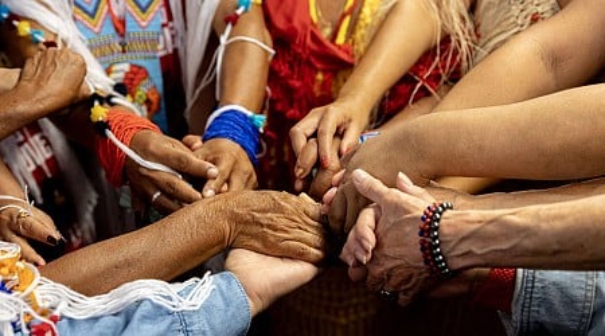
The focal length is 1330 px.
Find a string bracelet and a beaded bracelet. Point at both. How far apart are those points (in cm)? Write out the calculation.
String bracelet: at (118, 140), depth ~ 142.6 cm
Beaded bracelet: at (433, 239), depth ~ 117.7 cm
Gap across the image ~ 32.7 cm
Depth gap = 142.6 - 117.7 = 24.9 cm
Distance = sqrt(gap across the image**2 + depth gap**2) = sqrt(32.7**2 + 24.9**2) = 41.1 cm
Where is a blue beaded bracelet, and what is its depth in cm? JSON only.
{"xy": [237, 128], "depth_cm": 145.0}
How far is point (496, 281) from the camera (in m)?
1.261
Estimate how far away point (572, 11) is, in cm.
138.2
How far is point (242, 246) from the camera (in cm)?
131.8
